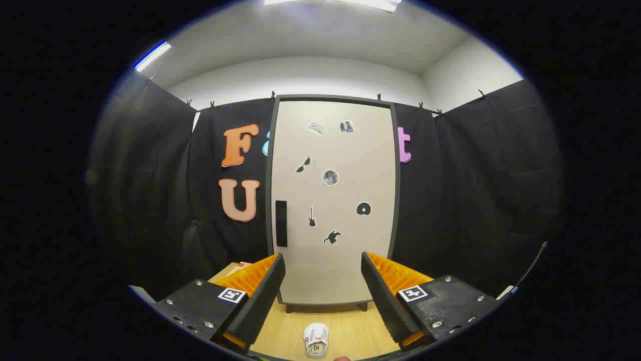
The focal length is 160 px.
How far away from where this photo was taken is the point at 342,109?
43.6 cm

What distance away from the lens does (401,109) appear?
1.00 m

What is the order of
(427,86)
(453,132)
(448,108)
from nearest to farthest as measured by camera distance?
(453,132), (448,108), (427,86)

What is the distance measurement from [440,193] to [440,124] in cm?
62.6

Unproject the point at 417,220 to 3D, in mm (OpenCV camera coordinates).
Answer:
(633, 259, 969)

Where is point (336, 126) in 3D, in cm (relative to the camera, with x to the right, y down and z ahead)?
(3.4, -19.5, 43.4)

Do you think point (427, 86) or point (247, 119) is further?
point (427, 86)

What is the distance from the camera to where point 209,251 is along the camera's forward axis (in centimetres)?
86.8

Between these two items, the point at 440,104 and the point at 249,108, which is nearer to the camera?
the point at 249,108

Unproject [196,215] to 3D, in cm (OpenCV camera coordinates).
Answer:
(-87.8, 22.6, 86.0)

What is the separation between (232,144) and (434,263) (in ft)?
5.83

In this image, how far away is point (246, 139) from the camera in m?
0.96

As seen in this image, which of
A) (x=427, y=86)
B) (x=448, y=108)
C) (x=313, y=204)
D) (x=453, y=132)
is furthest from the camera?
(x=427, y=86)

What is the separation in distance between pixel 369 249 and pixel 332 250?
0.11m

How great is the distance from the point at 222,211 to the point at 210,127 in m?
0.73

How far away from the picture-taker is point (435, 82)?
1255mm

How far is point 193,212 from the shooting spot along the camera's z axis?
2.795 feet

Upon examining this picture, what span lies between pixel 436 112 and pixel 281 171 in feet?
4.44

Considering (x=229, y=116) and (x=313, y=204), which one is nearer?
(x=313, y=204)

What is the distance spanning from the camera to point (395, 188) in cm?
43.8

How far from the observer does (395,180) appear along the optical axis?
43.8 cm

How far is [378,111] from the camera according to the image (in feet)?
1.45

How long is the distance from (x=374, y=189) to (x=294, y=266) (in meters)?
0.35
